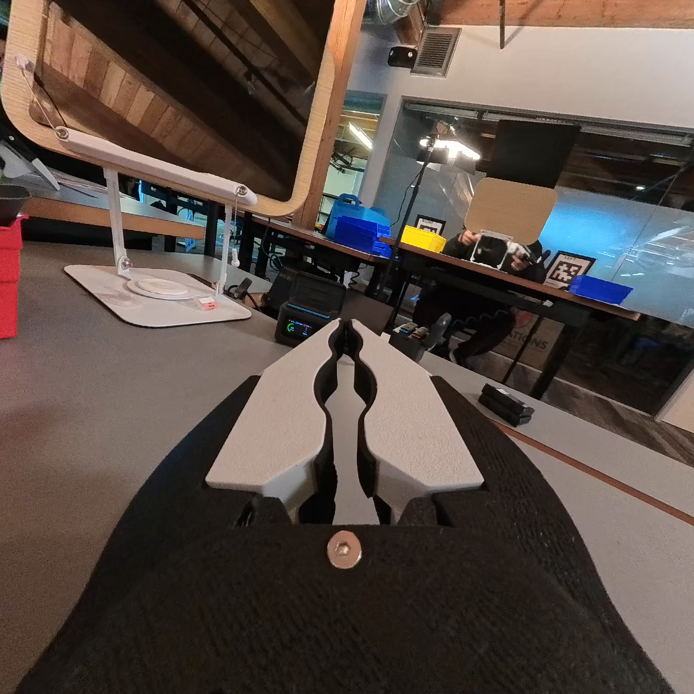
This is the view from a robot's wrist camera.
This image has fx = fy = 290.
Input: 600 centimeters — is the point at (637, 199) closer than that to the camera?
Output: Yes
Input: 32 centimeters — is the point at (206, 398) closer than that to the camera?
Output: Yes
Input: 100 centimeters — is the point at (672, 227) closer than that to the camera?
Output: No
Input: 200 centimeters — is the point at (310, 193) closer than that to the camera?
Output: No
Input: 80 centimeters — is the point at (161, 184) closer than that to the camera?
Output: Yes
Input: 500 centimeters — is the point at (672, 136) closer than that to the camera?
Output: Yes
